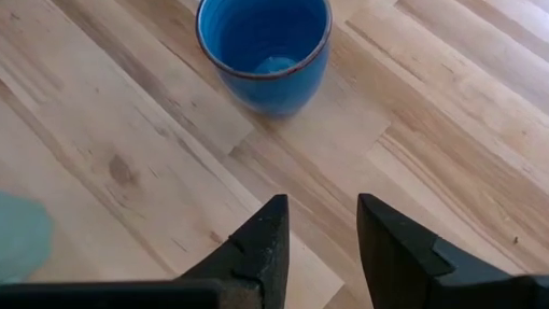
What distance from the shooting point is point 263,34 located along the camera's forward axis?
289 millimetres

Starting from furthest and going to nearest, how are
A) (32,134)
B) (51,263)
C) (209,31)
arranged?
(32,134) → (51,263) → (209,31)

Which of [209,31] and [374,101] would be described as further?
[374,101]

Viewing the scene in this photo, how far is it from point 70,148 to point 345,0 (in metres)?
0.292

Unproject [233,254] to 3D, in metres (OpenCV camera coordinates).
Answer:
(-0.008, 0.019, 0.068)

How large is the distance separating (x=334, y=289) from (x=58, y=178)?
0.257m

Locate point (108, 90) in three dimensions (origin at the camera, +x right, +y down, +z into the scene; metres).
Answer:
(-0.156, -0.060, 0.338)

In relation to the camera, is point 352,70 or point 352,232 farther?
point 352,70

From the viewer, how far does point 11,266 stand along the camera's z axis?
0.830ft

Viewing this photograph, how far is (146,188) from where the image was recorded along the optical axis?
1.017 feet

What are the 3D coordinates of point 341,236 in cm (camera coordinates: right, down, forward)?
(5.5, 6.6, 28.2)

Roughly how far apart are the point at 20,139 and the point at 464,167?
0.397m

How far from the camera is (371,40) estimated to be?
32.3 cm

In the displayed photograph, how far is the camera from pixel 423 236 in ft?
0.249

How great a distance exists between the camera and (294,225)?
28.9cm

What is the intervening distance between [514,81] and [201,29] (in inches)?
10.65

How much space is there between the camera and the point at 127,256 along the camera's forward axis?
29.7 centimetres

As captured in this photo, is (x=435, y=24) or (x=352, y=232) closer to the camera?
(x=352, y=232)

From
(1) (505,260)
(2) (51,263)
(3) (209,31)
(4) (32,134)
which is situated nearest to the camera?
(3) (209,31)

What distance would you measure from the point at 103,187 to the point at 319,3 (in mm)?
236

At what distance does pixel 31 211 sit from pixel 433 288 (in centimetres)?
33.3

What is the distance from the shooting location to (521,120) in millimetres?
290

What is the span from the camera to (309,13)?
0.246m
